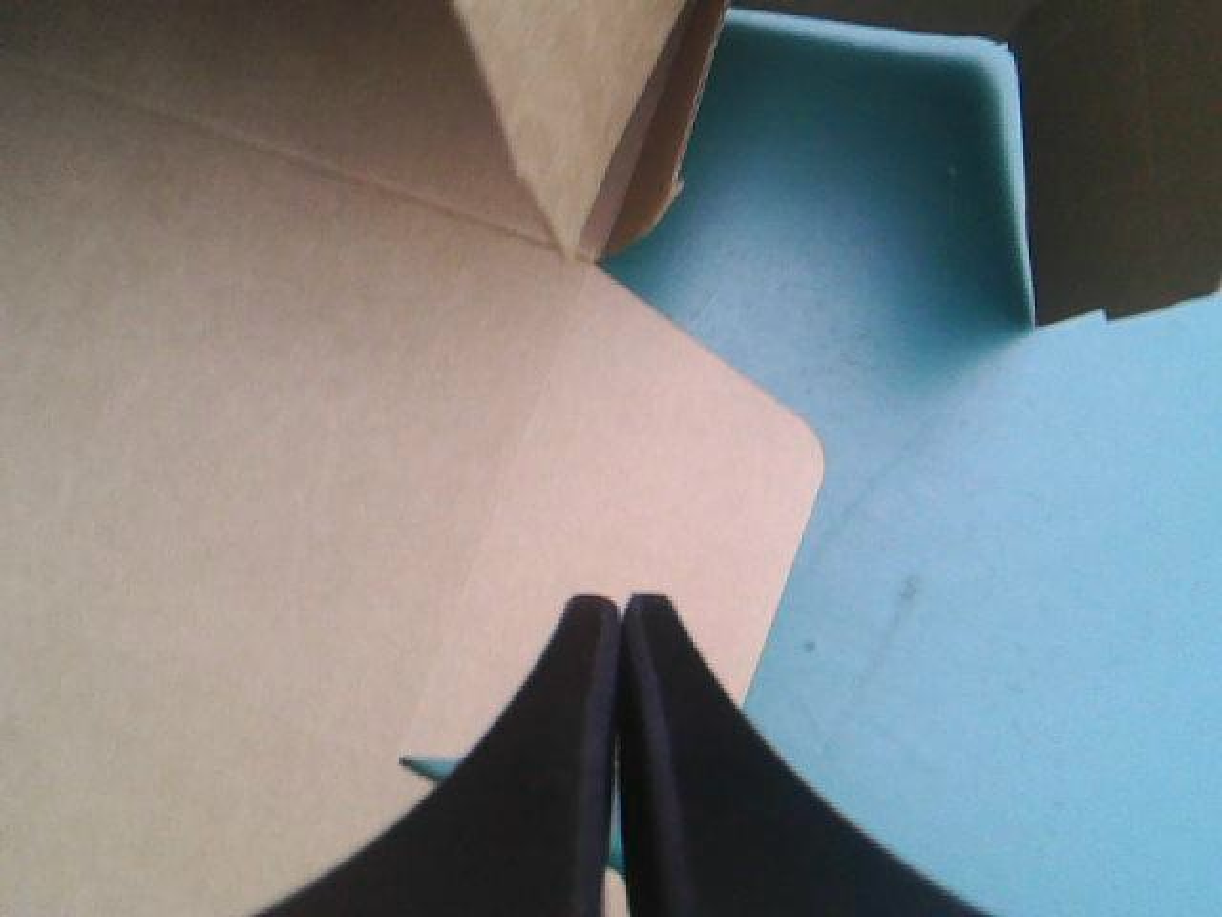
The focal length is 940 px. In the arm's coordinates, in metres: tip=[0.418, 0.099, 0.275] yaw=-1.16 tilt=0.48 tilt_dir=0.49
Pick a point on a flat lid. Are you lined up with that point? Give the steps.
Flat lid: pixel (287, 381)
Where the gripper would land: (632, 581)
Gap right in the picture ≈ -0.119 m
Gap up in the picture ≈ 0.066 m
Picture right, in the arm's axes = (cos(yaw), sin(yaw)) = (cos(-1.16), sin(-1.16)) = (0.399, -0.917)
Picture up, in the arm's axes = (-sin(yaw), cos(yaw)) = (0.917, 0.399)
Move = gap right · picture right + gap up · picture up = -0.119 · (0.399, -0.917) + 0.066 · (0.917, 0.399) = (0.013, 0.135) m
Goal = tip + move = (0.418, 0.099) + (0.013, 0.135) = (0.431, 0.234) m
Length of the move = √(0.013² + 0.135²) = 0.136 m
Lined up (within 0.02 m)? 0.136 ≥ 0.02, so no
